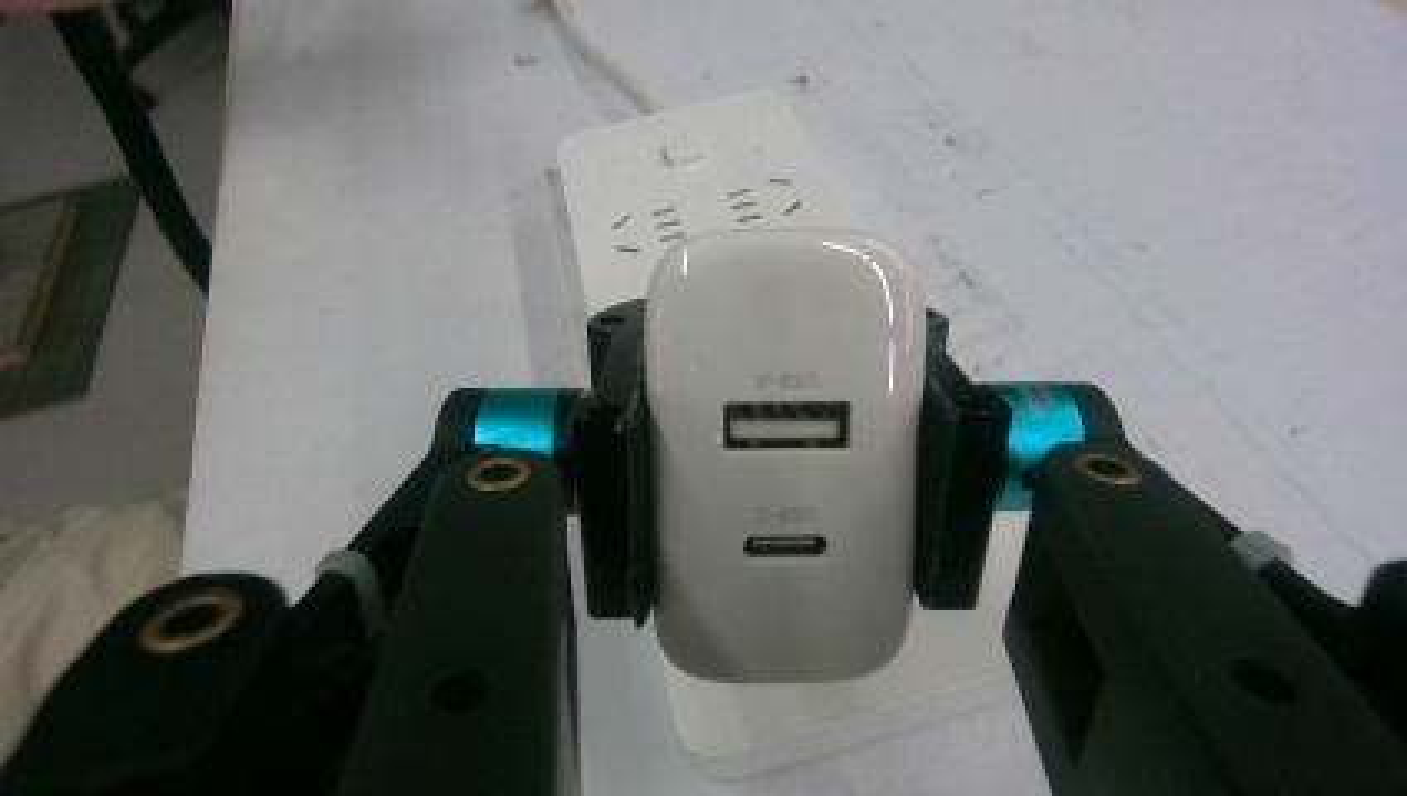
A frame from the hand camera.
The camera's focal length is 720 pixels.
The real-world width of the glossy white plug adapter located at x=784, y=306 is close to 3.3 centimetres.
